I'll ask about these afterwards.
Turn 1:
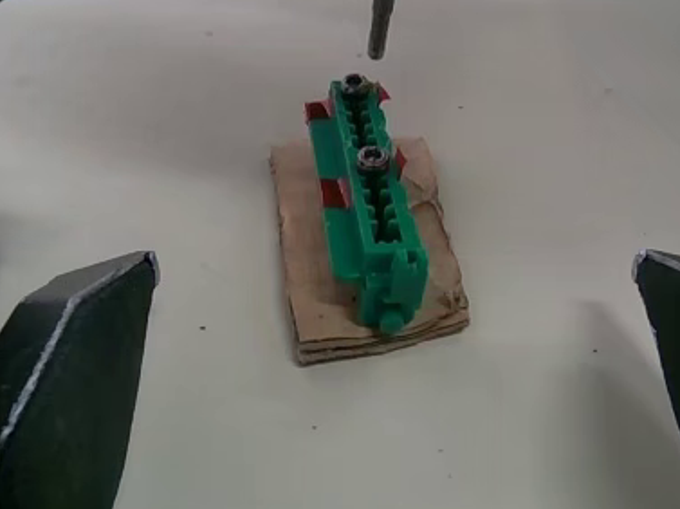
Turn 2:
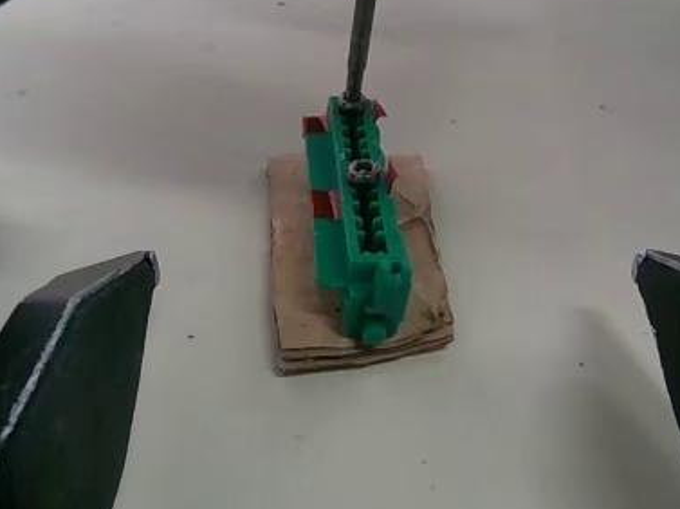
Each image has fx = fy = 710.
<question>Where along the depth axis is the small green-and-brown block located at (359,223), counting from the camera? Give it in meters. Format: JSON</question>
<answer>{"result_m": 0.106}</answer>
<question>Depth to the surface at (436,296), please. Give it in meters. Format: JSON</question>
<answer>{"result_m": 0.111}</answer>
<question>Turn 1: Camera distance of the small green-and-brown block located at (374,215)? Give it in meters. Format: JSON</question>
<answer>{"result_m": 0.106}</answer>
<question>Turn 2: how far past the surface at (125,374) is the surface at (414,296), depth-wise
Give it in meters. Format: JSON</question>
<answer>{"result_m": 0.020}</answer>
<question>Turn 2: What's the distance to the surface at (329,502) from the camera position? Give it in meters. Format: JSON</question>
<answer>{"result_m": 0.092}</answer>
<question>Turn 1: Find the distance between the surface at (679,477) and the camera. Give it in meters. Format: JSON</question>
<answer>{"result_m": 0.094}</answer>
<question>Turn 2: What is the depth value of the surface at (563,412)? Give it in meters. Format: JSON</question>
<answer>{"result_m": 0.103}</answer>
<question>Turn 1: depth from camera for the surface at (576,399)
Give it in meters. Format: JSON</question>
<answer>{"result_m": 0.102}</answer>
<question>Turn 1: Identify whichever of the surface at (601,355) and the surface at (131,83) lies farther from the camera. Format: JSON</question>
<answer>{"result": "surface at (131,83)"}</answer>
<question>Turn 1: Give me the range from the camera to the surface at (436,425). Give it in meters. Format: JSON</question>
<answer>{"result_m": 0.099}</answer>
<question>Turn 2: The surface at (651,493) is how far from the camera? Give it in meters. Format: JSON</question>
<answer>{"result_m": 0.094}</answer>
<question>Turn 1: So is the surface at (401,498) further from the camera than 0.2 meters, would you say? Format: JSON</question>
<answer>{"result": false}</answer>
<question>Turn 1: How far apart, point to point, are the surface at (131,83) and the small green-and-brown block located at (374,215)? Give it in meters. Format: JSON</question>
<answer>{"result_m": 0.079}</answer>
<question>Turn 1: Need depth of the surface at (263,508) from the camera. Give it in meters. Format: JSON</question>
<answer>{"result_m": 0.091}</answer>
